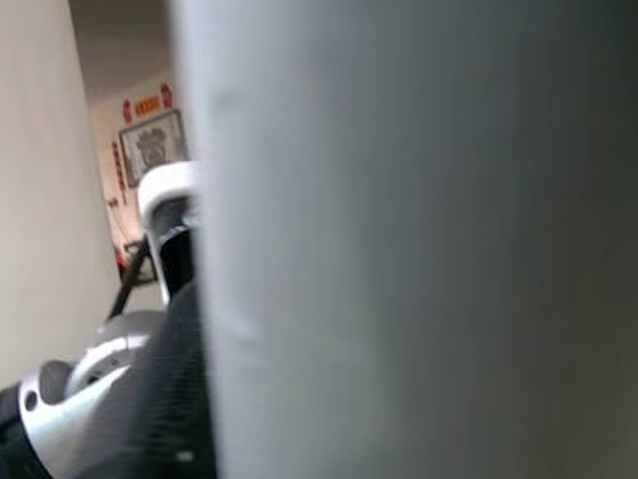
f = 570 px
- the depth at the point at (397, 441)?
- That's 0.064 meters.
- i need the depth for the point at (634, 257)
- It's 0.061 meters away.
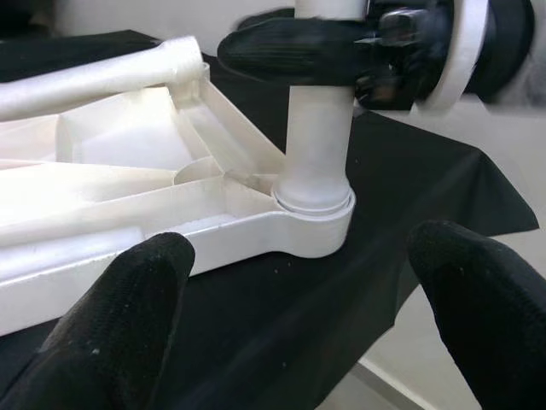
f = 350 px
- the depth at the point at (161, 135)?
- That's 0.382 meters.
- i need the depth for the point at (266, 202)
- It's 0.252 meters away.
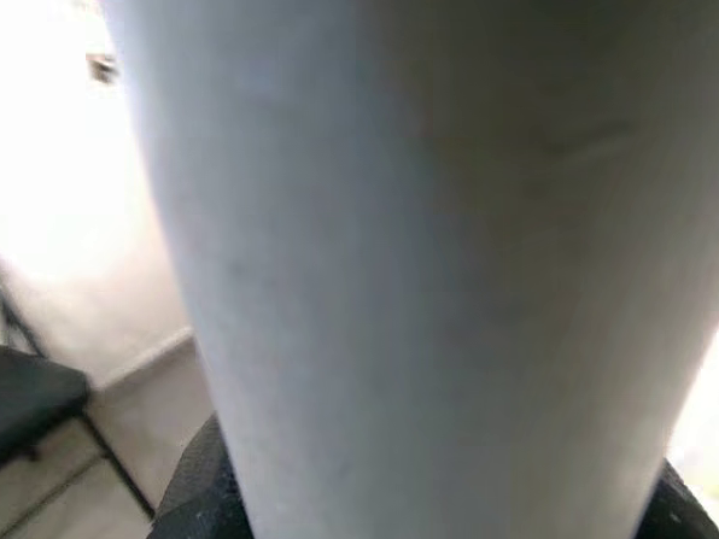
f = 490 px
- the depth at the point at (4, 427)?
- That's 0.810 meters.
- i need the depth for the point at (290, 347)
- It's 0.051 meters away.
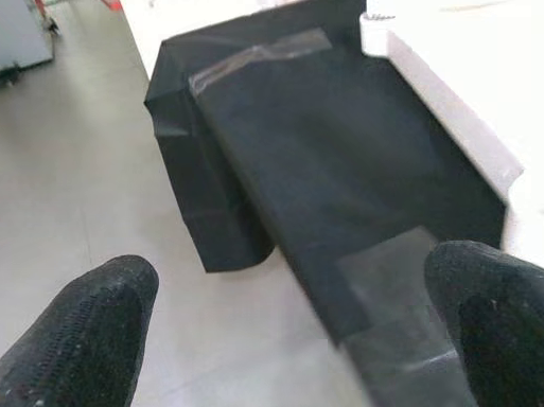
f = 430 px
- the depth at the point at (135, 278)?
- That's 0.089 meters.
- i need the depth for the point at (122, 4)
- It's 1.067 meters away.
